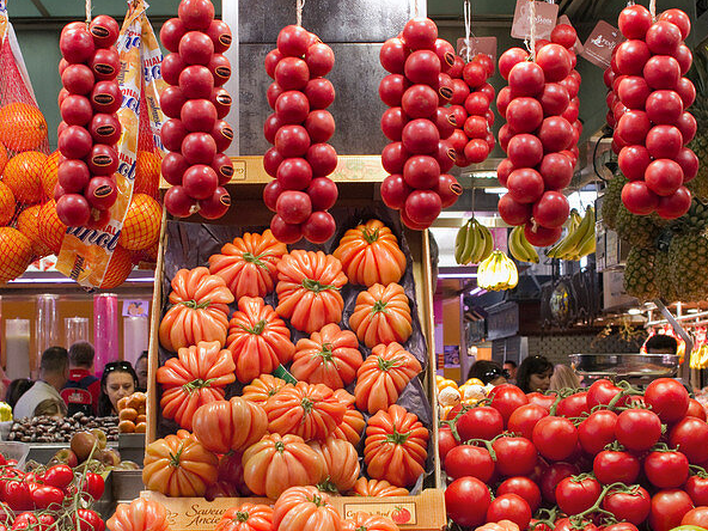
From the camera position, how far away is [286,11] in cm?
348

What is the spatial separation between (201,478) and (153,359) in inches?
16.5

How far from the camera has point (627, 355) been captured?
3.83 m

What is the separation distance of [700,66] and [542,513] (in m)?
2.02

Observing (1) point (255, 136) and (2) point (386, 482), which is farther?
(1) point (255, 136)

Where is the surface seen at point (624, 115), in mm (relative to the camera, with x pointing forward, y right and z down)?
(2257, 693, -381)

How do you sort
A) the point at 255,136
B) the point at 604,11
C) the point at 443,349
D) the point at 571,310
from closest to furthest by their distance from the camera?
the point at 255,136, the point at 604,11, the point at 571,310, the point at 443,349

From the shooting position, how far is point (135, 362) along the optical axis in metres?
9.86

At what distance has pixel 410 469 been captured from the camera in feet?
8.04

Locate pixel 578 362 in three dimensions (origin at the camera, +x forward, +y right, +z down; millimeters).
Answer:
(4068, 1055, 461)

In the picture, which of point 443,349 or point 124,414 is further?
point 443,349

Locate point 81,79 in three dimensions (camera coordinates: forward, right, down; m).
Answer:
(2.36, -0.73, -0.49)

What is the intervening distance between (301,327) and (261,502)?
1.97ft

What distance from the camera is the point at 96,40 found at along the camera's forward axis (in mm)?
2421

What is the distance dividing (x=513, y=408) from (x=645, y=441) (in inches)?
18.6

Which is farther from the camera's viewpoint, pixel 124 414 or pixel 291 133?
pixel 124 414

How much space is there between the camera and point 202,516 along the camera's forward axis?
2.35 m

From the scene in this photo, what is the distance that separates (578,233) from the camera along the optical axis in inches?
202

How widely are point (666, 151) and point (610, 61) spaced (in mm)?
780

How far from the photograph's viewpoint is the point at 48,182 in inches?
112

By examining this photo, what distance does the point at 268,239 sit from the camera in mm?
2911

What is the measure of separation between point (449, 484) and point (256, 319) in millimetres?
780

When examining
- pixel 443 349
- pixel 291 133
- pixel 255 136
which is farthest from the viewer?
pixel 443 349
